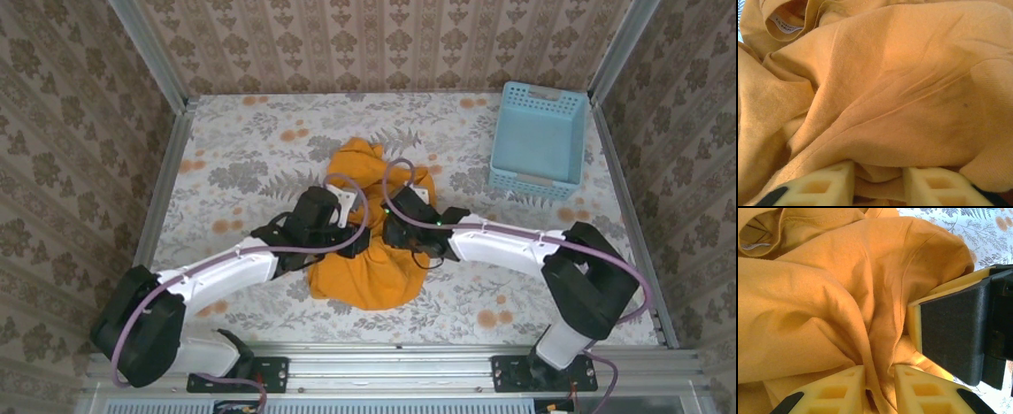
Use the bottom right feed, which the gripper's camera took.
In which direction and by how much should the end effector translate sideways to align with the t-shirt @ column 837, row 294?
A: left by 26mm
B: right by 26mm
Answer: A: left by 26mm
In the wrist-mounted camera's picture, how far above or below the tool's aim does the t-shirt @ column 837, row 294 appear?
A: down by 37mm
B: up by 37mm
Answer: B: up by 37mm
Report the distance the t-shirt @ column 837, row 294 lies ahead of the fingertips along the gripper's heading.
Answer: 27mm
